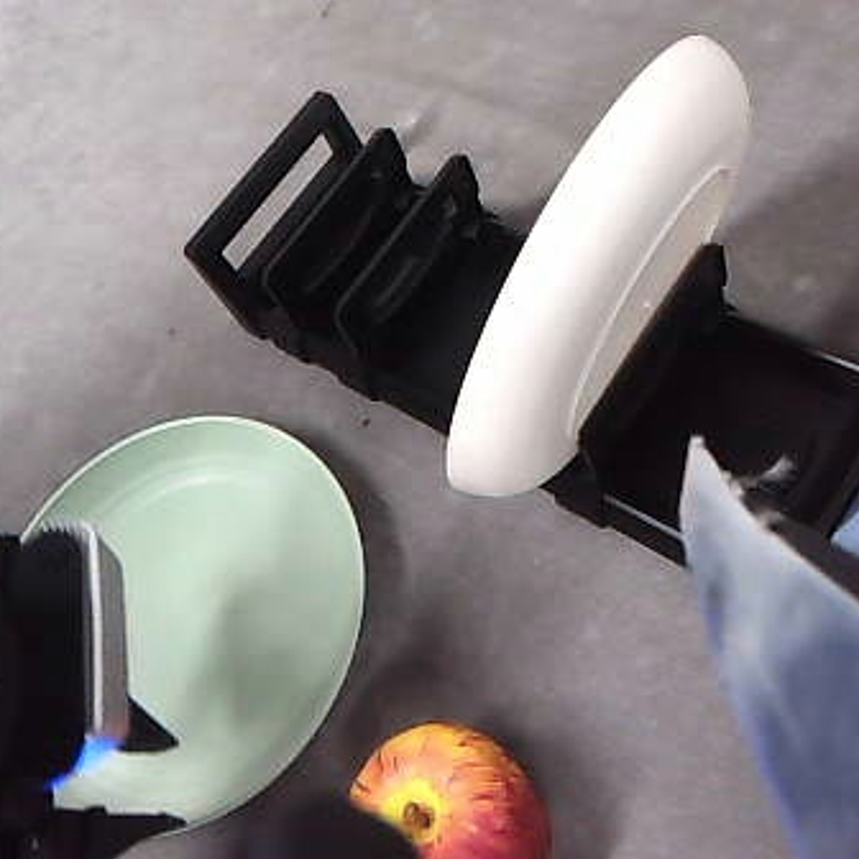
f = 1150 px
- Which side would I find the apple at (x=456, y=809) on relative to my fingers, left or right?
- Right!
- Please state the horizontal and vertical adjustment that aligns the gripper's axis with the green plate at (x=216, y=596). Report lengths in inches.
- Shift 1.8 in to the left and 10.8 in down.
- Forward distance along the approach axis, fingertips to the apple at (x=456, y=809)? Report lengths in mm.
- Approximately 197 mm.
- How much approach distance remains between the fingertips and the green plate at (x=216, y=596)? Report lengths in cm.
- Around 35.3 cm forward.
